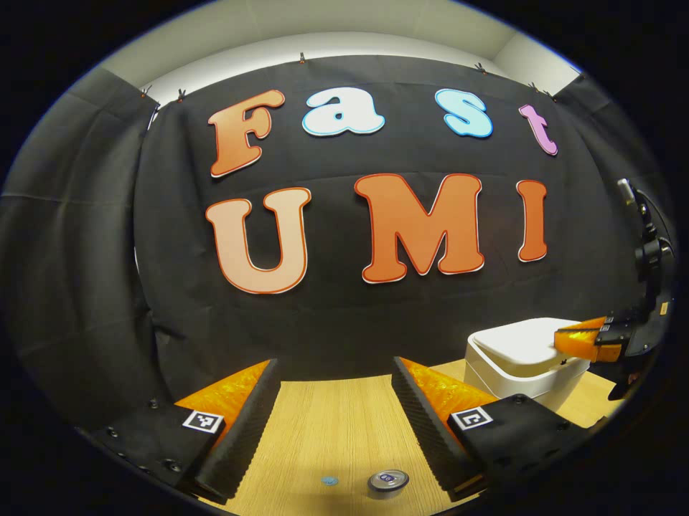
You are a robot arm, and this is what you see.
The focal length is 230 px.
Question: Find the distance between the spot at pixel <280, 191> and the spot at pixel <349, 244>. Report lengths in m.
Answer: 0.22m

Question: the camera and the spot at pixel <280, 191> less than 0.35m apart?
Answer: no

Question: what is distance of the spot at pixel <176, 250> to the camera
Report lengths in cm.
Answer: 52cm

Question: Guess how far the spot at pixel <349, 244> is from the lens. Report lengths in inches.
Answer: 21in

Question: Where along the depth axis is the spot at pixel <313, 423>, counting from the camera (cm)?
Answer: 38cm

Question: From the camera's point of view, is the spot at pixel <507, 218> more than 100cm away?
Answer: no

